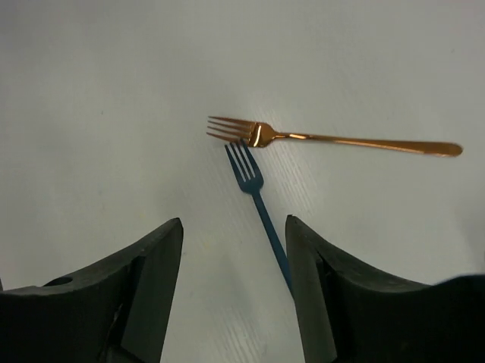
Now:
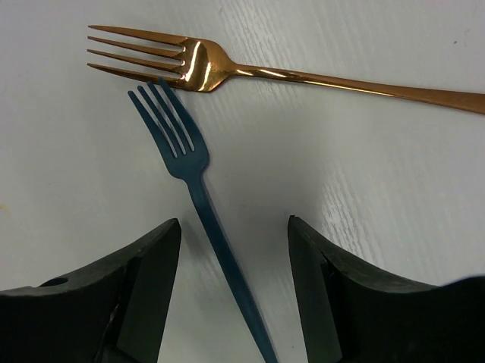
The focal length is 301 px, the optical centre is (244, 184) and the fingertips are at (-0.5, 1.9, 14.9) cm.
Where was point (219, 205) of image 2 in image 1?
[270, 208]
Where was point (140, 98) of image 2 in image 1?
[230, 148]
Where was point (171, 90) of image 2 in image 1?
[245, 146]
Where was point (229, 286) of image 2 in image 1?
[275, 256]
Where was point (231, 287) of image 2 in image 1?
[277, 257]
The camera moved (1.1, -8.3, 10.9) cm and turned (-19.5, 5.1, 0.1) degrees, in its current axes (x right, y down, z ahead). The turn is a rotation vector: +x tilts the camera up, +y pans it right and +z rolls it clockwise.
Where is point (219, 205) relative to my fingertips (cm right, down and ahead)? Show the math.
Match in image 1: (270, 208)
Lens distortion: small
With the camera's turn undone = (270, 208) rotated by (19.5, -5.1, -0.1) degrees = (243, 104)
Disparity in y = 104 - 205 = -101 px
Pixels from centre = 104 - 184 = -80 px
Depth = (focal length * move down - pixels from centre * move ahead) / disparity = (301 * (-8.3) - (-80) * 10.9) / (-101) = (-2498.3 - (-872)) / (-101) = -1626.3 / (-101) = 16.1 cm
Right of the camera = (x - centre x) * depth / focal length = (219 - 244) * 16.1 / 301 = -1.3 cm
Down from the camera = (y - centre y) * depth / focal length = (205 - 184) * 16.1 / 301 = 1.1 cm
From the fingertips = (right, down, depth) - fingertips = (-1.3, 1.1, 16.1) - (-0.5, 1.9, 14.9) = (-0.8, -0.8, 1.2) cm
Between the fingers? maybe
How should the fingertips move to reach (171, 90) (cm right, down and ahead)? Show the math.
Match in image 1: (245, 146)
Lens distortion: small
With the camera's turn undone = (245, 146) rotated by (19.5, -5.1, -0.1) degrees = (216, 32)
Disparity in y = 32 - 90 = -58 px
Pixels from centre = 32 - 184 = -152 px
Depth = (focal length * move down - pixels from centre * move ahead) / disparity = (301 * (-8.3) - (-152) * 10.9) / (-58) = (-2498.3 - (-1656.8)) / (-58) = -841.5 / (-58) = 14.5 cm
Right of the camera = (x - centre x) * depth / focal length = (171 - 244) * 14.5 / 301 = -3.5 cm
Down from the camera = (y - centre y) * depth / focal length = (90 - 184) * 14.5 / 301 = -4.5 cm
From the fingertips = (right, down, depth) - fingertips = (-3.5, -4.5, 14.5) - (-0.5, 1.9, 14.9) = (-3.0, -6.4, -0.4) cm
Between the fingers? no
